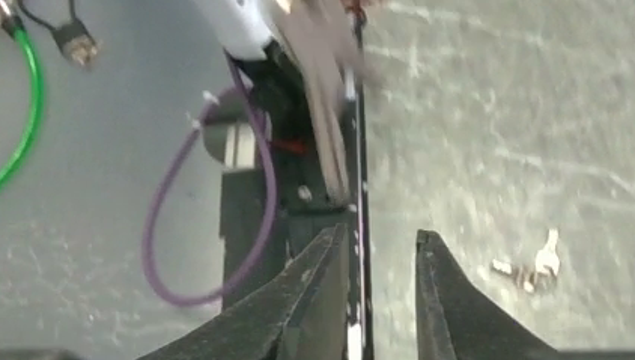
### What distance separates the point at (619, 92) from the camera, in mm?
584 mm

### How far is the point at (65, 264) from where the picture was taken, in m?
0.624 m

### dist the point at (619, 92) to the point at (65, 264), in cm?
53.4 cm

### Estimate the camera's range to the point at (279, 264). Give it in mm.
575 mm

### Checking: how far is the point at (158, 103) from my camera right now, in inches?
26.8 in

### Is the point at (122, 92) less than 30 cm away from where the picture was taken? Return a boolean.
false

